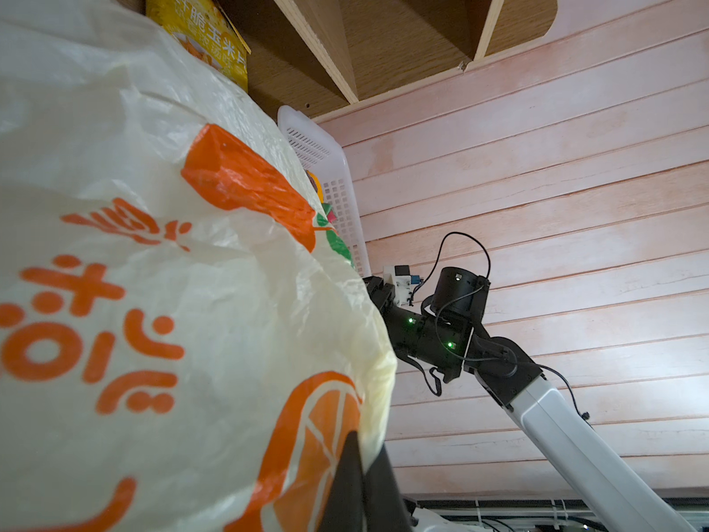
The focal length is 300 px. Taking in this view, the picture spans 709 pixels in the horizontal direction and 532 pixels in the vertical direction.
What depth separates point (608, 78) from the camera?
1.644ft

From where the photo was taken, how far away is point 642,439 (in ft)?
1.826

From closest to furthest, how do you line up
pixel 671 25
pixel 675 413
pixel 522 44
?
pixel 522 44 < pixel 671 25 < pixel 675 413

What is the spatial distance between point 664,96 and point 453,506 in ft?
2.697

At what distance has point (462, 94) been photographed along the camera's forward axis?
55.6 centimetres

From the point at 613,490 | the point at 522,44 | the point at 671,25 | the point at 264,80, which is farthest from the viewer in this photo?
the point at 671,25

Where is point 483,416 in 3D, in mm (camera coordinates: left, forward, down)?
(-277, 623, 301)

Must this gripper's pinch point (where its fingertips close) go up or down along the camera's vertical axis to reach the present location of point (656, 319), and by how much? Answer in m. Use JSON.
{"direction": "down", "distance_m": 0.038}

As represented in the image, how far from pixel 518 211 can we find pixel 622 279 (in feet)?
0.721

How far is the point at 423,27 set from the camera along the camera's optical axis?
1.160 ft

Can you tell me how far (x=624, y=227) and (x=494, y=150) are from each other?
0.263 m

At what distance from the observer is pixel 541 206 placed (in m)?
0.550

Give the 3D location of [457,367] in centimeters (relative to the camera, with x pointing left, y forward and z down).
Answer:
(-12.9, 36.5, 11.9)

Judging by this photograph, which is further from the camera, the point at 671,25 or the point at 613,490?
the point at 671,25

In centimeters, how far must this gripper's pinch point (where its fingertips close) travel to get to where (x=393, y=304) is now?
33.9

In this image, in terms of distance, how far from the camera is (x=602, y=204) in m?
0.527

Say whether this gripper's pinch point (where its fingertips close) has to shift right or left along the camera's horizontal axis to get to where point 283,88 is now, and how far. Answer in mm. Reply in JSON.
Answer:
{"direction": "left", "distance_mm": 94}

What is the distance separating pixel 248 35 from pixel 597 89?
22.11 inches

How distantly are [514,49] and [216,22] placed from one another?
33.3cm

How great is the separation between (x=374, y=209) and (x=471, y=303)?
0.994 feet

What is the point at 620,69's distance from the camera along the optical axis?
0.495 m

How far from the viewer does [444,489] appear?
665 millimetres

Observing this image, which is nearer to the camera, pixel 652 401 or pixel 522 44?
pixel 522 44

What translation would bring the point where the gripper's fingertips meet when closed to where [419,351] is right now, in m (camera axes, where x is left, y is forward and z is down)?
(-0.083, 0.293, 0.052)

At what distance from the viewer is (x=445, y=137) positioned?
1.879ft

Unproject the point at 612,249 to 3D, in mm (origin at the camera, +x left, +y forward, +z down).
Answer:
(-471, 532, -27)

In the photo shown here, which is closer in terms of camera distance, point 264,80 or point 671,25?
point 264,80
